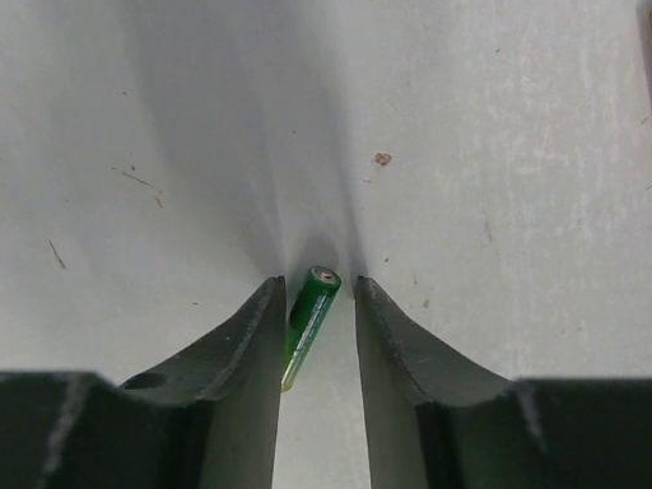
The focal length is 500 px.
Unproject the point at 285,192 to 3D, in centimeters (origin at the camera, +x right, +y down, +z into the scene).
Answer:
(-1.1, -1.5, 14.0)

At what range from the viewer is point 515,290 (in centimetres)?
14.8

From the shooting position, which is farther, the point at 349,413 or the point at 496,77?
the point at 349,413

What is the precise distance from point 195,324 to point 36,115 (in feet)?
0.25

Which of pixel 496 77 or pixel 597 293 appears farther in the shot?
pixel 597 293

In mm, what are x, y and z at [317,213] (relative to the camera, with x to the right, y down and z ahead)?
(-2, -9, 142)

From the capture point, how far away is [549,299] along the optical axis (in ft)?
0.49

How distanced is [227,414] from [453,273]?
0.10 m

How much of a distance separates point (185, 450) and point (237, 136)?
0.10 m

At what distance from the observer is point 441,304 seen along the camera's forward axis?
15.2 centimetres

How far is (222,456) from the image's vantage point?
6.1 centimetres

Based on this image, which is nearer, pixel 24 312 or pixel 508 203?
pixel 508 203

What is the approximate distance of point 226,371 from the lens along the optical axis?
81mm

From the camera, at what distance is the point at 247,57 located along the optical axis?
126 millimetres

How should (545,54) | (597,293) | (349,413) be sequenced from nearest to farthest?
(545,54) < (597,293) < (349,413)

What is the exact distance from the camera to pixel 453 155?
0.435ft

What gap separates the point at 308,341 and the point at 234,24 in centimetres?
9.2

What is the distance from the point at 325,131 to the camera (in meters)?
0.13

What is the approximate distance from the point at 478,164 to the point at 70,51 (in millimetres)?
112

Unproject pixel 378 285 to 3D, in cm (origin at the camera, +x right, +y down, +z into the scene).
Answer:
(1.4, 1.1, 13.7)

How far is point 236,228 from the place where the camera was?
0.15 m

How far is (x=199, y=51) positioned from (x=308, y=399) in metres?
0.12

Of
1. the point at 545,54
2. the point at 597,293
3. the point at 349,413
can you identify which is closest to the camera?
the point at 545,54
